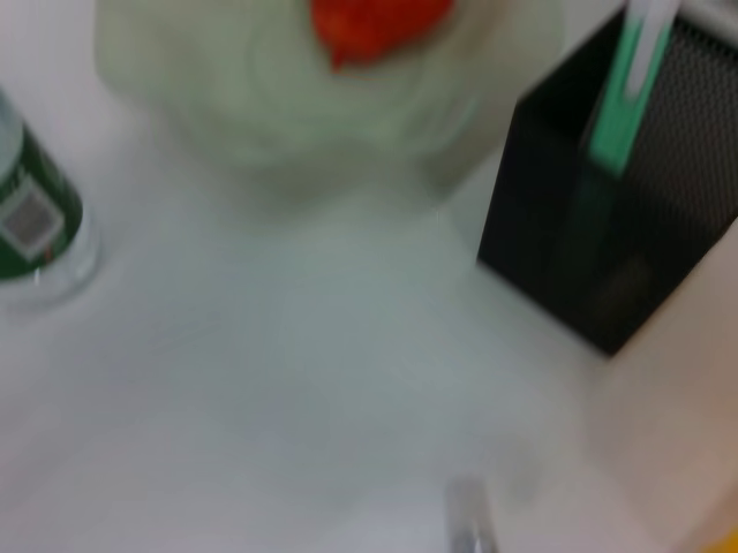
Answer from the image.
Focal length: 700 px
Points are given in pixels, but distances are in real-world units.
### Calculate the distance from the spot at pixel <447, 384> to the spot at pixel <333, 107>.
Around 14.6 cm, point to point.

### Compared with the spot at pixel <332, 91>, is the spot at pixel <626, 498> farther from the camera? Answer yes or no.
no

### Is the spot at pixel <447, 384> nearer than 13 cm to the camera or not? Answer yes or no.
no

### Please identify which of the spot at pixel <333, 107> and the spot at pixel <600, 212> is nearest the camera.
The spot at pixel <600, 212> is closer.

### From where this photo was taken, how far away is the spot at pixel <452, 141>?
Looks like 33.9 cm.

